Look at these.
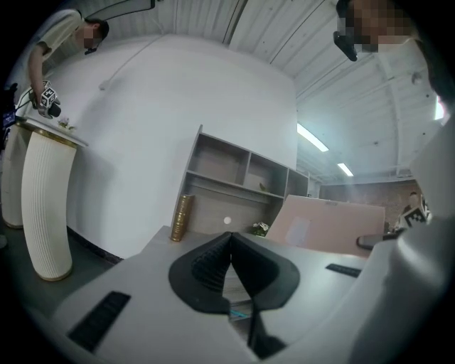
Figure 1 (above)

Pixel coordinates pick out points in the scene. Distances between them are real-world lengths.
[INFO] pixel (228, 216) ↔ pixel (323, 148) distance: 2641 millimetres
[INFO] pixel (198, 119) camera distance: 663 millimetres
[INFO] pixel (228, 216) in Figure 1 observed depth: 667 millimetres
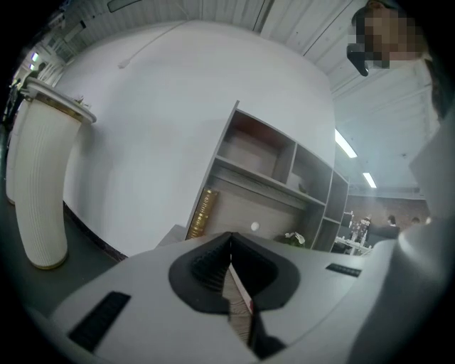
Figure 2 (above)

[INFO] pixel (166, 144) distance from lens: 460 millimetres
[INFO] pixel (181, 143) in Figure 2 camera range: 472 millimetres
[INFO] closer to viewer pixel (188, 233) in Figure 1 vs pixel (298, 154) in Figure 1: Pixel (188, 233) in Figure 1
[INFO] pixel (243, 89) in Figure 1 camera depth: 800 millimetres
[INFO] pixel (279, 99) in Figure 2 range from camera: 577 millimetres
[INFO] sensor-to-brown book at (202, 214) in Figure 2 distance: 324 millimetres
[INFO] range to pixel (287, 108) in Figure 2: 585 millimetres
